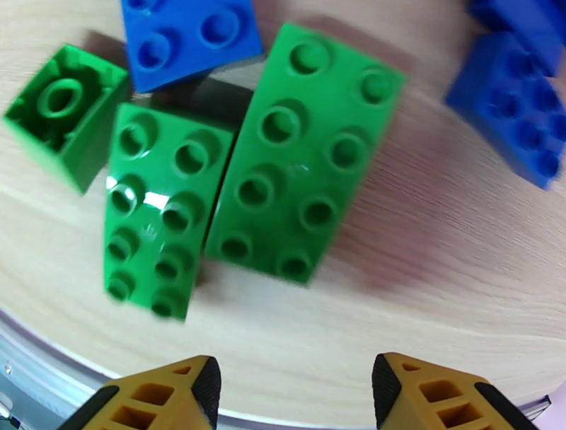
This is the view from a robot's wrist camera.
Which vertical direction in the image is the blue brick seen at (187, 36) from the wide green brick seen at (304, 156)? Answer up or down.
Up

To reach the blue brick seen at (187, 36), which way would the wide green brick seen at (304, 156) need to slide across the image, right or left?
Left

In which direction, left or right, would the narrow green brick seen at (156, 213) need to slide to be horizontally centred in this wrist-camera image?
Right

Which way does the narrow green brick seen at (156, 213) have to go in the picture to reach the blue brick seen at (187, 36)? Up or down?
Up

